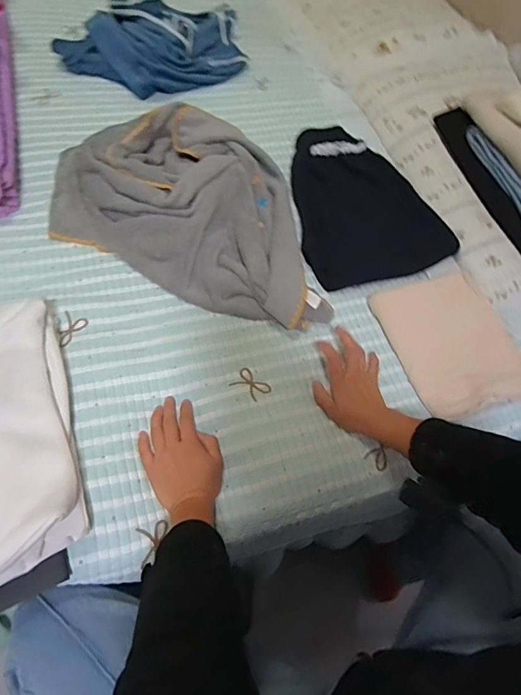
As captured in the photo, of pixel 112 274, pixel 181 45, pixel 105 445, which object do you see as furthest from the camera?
pixel 181 45

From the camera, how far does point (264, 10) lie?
133.2 centimetres

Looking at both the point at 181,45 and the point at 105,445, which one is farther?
the point at 181,45

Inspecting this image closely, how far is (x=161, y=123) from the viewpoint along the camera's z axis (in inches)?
35.47

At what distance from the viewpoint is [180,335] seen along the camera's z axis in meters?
0.693

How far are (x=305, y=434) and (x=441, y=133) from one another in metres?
0.735

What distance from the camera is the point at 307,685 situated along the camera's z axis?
53.3cm

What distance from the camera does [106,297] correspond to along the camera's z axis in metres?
0.710

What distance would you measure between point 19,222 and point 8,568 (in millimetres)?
561

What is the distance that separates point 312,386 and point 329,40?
1.036m

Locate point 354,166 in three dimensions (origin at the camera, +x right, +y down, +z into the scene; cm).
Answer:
(18.4, -35.2, 86.6)

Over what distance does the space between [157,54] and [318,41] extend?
46.7cm

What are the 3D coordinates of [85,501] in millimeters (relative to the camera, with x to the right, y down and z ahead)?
(-207, 183, 526)

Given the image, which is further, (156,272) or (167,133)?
(167,133)

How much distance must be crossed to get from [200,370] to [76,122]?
0.649 meters

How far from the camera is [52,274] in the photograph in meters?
0.720

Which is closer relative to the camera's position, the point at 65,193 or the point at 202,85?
the point at 65,193

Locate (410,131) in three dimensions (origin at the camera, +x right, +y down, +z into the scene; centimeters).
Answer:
(33.2, -47.9, 98.7)

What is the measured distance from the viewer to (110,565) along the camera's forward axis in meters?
0.524

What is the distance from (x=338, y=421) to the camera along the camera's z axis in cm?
64.8

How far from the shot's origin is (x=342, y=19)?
1.221m

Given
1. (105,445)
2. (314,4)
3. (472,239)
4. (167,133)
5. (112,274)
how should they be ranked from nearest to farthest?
1. (105,445)
2. (112,274)
3. (472,239)
4. (167,133)
5. (314,4)

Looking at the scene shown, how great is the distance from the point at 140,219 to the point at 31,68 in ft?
1.883
